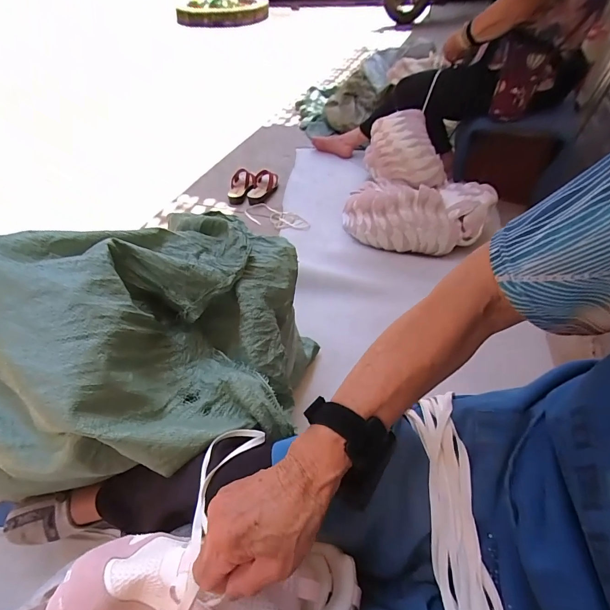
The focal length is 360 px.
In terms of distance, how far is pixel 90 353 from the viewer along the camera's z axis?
14.89 inches

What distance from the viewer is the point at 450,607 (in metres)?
0.275

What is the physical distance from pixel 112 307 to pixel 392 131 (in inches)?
49.96

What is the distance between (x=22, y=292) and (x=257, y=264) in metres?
0.349

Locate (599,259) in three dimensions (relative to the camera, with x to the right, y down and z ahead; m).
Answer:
(0.174, -0.025, 0.235)

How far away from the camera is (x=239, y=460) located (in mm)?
360

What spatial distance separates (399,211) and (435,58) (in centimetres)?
75.3

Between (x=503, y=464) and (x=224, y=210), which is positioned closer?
(x=503, y=464)

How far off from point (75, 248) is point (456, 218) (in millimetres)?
1095

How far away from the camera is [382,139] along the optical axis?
4.636 ft

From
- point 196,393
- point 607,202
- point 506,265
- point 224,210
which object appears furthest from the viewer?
point 224,210

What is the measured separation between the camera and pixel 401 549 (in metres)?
0.313

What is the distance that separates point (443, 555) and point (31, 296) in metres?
0.499

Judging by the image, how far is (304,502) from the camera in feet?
0.768

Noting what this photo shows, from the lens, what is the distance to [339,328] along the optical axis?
39.26 inches

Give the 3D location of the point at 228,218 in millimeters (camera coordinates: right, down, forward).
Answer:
(-179, -193, 825)

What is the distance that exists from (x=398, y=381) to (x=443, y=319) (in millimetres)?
62

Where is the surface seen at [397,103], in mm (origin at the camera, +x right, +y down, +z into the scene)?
(422, -944, 1854)

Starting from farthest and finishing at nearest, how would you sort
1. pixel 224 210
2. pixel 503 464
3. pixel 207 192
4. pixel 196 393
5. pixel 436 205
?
1. pixel 207 192
2. pixel 224 210
3. pixel 436 205
4. pixel 196 393
5. pixel 503 464

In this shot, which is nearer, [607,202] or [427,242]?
[607,202]

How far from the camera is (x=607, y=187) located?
231mm

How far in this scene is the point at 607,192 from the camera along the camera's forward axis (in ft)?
0.755

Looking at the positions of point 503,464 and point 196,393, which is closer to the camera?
point 503,464
